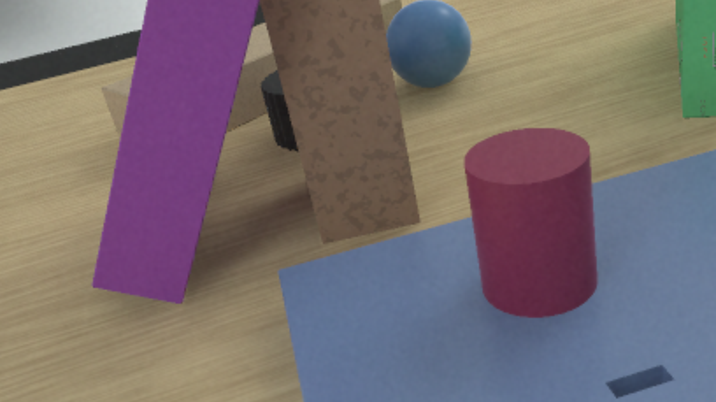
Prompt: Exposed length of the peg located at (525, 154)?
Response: ~3.6 cm

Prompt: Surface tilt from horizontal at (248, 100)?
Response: ~90 deg

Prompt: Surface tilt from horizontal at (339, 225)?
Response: ~90 deg

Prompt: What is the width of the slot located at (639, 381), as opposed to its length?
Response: ~0.5 cm

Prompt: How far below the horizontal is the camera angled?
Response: ~27 deg

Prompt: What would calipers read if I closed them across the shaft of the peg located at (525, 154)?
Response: ~2.9 cm

